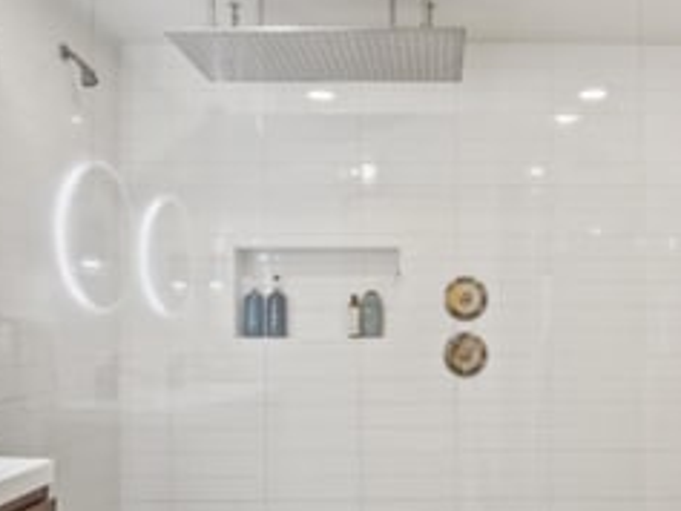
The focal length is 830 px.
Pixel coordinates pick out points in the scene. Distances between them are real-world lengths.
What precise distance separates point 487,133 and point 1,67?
1527 millimetres

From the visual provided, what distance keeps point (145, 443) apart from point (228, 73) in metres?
1.22

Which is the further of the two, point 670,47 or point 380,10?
point 670,47

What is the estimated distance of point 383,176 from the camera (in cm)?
271

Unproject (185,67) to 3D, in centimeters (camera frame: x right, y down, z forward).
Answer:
(-47, -58, 273)

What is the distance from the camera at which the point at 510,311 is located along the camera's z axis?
2661 mm

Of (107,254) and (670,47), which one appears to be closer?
(107,254)

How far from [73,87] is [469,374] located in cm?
157

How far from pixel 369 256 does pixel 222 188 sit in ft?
1.68

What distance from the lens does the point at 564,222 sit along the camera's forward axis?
2.64 meters

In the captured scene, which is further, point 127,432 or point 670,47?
point 670,47

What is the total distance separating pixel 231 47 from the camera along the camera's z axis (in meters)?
2.73

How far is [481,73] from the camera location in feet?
8.88

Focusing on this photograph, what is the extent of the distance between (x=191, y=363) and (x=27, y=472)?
2.95ft

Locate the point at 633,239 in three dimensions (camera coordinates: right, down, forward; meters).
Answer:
(1.00, -0.05, 2.72)

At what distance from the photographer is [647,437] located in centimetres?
329

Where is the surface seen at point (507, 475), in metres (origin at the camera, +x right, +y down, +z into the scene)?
(0.55, 0.72, 2.62)

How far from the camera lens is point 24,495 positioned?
1.83 meters

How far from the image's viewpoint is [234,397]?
270 centimetres

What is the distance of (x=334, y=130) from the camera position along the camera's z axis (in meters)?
2.73

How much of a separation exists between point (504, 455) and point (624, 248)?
0.80 meters
